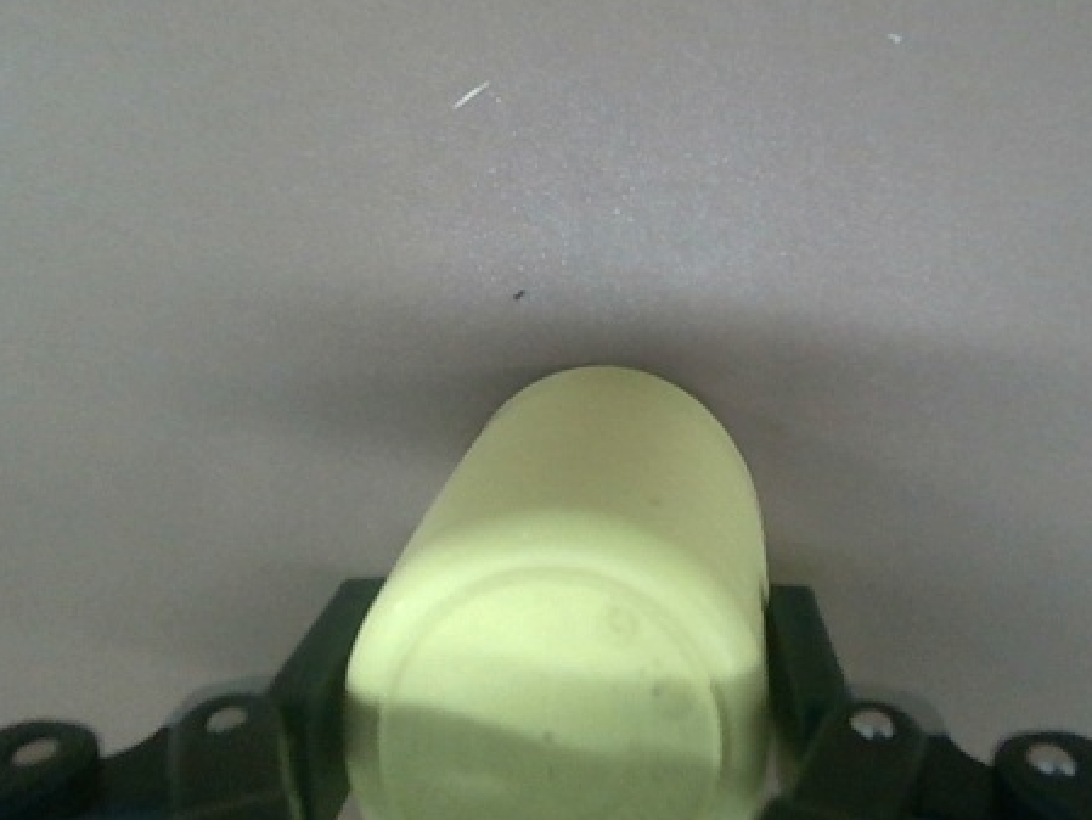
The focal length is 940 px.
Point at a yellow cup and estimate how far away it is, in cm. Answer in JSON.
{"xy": [555, 667], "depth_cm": 11.9}
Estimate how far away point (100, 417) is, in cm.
20.4
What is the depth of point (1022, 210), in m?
0.197
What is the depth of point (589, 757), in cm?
11.9
